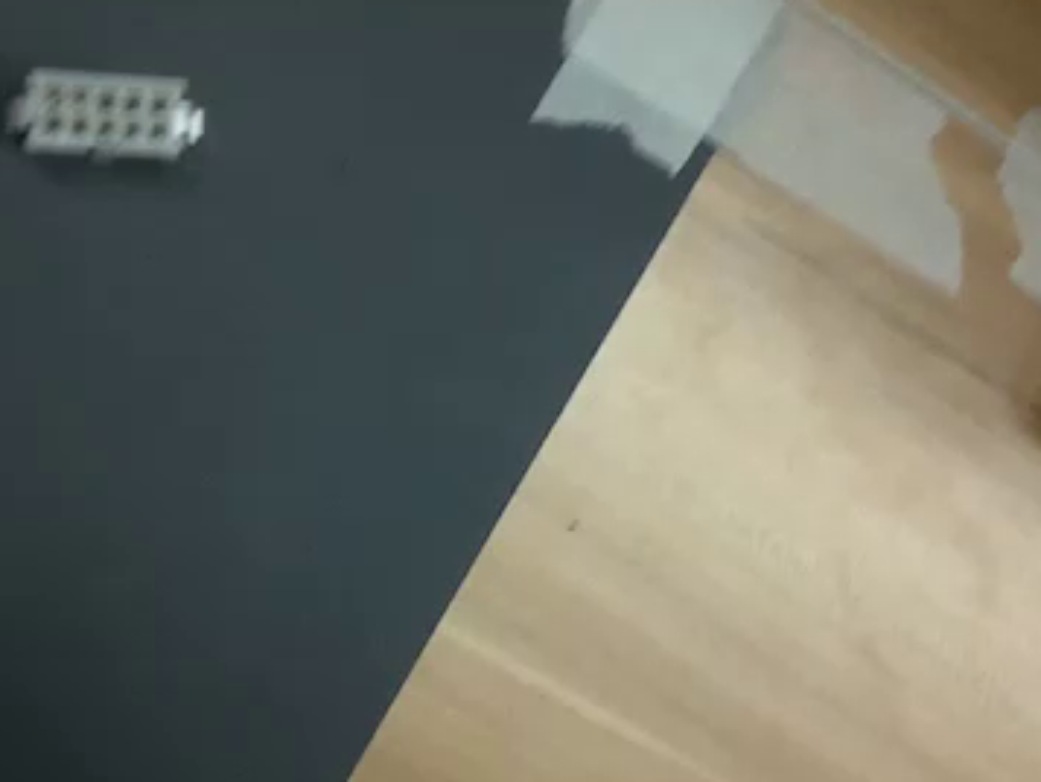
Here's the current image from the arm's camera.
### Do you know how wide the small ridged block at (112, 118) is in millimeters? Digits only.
14

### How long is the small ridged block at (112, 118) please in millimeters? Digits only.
31

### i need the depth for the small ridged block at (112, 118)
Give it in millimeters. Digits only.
288

